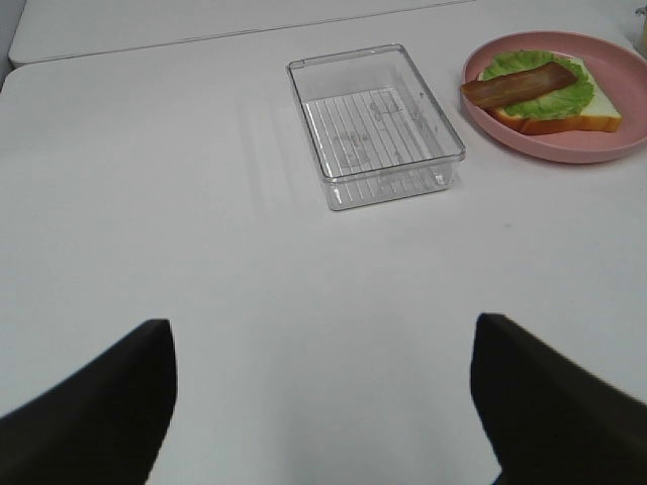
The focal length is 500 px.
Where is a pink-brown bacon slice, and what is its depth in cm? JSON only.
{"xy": [513, 88], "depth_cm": 52.9}
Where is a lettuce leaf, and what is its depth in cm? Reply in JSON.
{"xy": [567, 101], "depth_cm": 52.0}
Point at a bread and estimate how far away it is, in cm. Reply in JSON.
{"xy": [598, 116], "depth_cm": 51.2}
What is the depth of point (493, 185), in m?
0.488
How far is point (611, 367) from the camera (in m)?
0.366
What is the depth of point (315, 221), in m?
0.464
